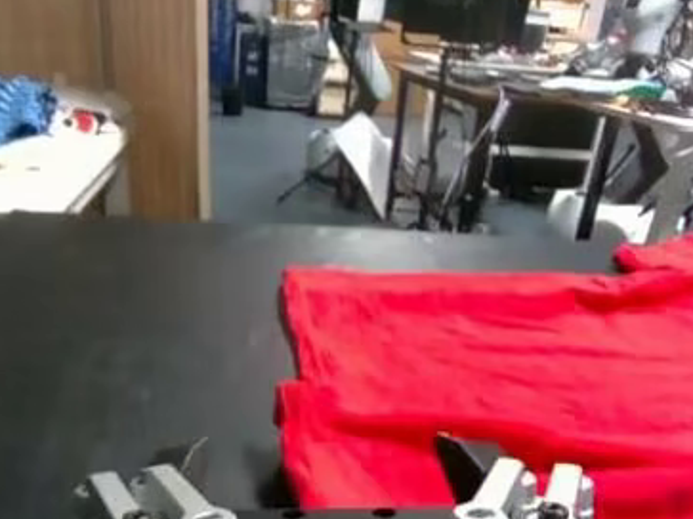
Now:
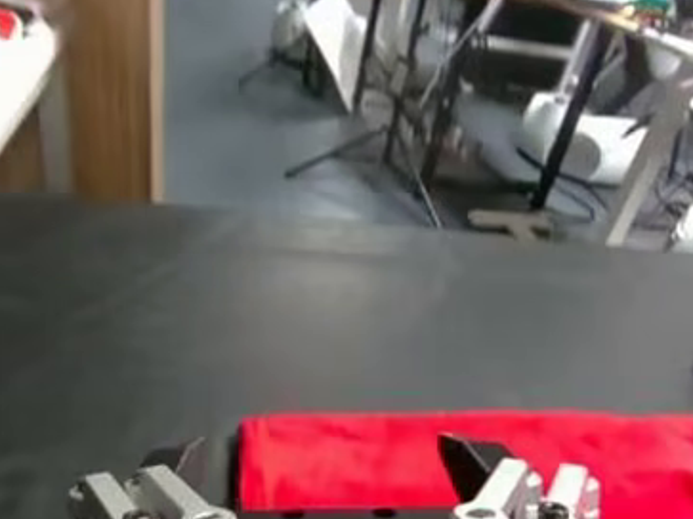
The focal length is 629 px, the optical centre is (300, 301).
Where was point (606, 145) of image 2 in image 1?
[630, 229]
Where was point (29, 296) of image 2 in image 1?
[112, 269]
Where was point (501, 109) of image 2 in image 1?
[527, 208]
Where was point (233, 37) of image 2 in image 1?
[272, 162]
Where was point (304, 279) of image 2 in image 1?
[322, 260]
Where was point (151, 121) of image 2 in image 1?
[200, 198]
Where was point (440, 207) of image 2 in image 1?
hidden
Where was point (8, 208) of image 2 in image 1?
[94, 224]
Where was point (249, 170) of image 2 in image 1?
hidden
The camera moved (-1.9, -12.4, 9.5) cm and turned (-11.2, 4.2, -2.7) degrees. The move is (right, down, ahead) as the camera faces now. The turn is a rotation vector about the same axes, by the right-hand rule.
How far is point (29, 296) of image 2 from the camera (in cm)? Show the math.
In image 1: (112, 269)
Lens distortion: small
Without the rotation = (112, 269) rotated by (11.2, -4.2, 2.7) degrees = (58, 130)
Parallax in y = 130 - 296 = -166 px
Pixels from centre = 130 - 301 = -171 px
Depth = (focal length * move down - pixels from centre * move ahead) / parallax = (629 * (-12.4) - (-171) * 9.5) / (-166) = (-7799.6 - (-1624.5)) / (-166) = -6175.1 / (-166) = 37.2 cm
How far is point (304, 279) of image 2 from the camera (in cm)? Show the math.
In image 1: (322, 260)
Lens distortion: small
Without the rotation = (322, 260) rotated by (11.2, -4.2, 2.7) degrees = (281, 133)
Parallax in y = 133 - 279 = -146 px
Pixels from centre = 133 - 301 = -168 px
Depth = (focal length * move down - pixels from centre * move ahead) / parallax = (629 * (-12.4) - (-168) * 9.5) / (-146) = (-7799.6 - (-1596)) / (-146) = -6203.6 / (-146) = 42.5 cm
